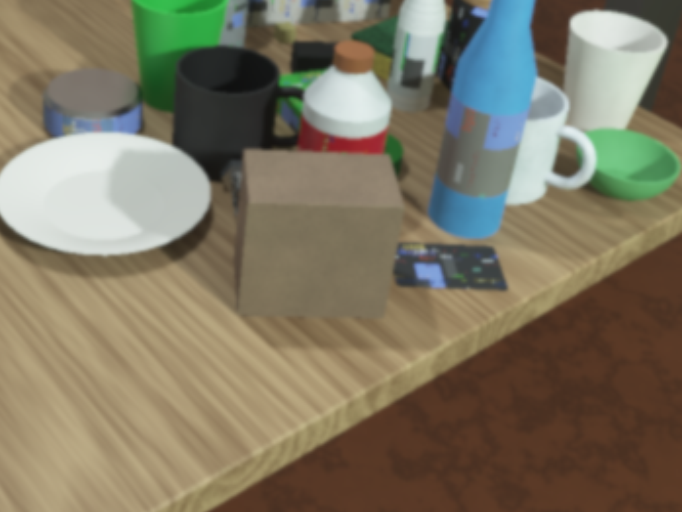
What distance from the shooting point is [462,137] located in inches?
32.11

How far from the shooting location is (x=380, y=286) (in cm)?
75.5

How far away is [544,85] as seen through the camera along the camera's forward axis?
92.1 cm

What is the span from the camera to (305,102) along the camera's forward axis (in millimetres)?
813

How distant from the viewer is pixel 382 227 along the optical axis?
723 millimetres

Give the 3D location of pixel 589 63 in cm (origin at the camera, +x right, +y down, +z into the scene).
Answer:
(22.7, -17.6, 97.6)

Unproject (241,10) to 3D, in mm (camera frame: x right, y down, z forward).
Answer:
(-97, -238, 1019)

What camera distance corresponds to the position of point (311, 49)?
3.366 feet

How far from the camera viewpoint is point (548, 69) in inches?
44.23

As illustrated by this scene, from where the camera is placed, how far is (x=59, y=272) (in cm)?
76.9

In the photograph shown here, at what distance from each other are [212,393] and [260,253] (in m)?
0.098

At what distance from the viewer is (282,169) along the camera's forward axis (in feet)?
2.400

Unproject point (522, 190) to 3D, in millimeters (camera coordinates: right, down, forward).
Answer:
(152, -56, 905)
